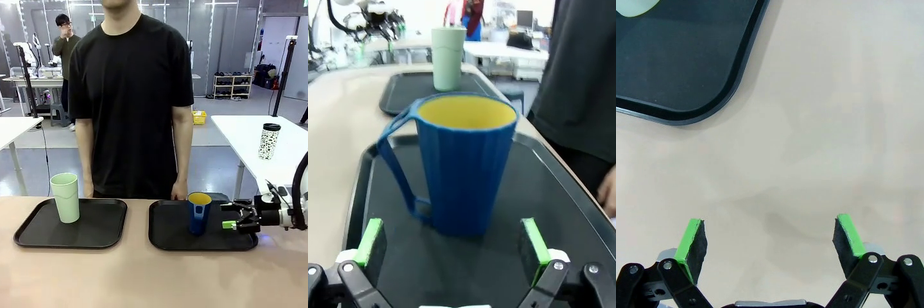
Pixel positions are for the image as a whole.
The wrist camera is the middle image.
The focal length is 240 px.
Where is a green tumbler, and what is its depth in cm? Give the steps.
Position in the image: (447, 48)
Edges: (431, 58), (462, 58)
Size in the image = 462 - 431 = 31 px
Actual size ~ 7.4 cm
Depth = focal length * actual size / size in the image = 240 * 7.4 / 31 = 57.3 cm
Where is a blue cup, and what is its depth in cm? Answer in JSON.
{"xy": [464, 162], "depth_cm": 16.1}
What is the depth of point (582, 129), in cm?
37.9
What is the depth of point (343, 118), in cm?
44.8
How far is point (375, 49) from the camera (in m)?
1.54
